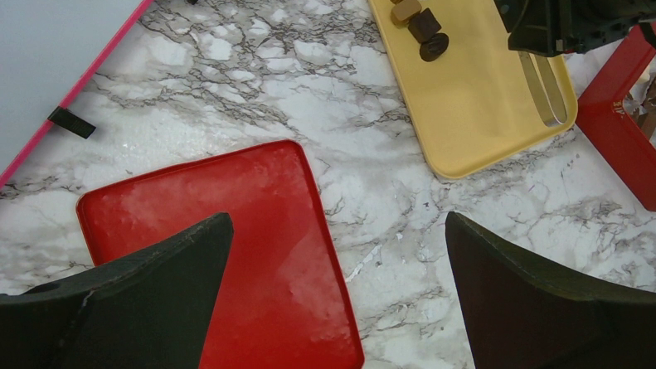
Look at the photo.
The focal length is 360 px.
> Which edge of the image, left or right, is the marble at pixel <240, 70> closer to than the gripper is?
Left
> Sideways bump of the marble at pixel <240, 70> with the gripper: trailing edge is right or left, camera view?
Right
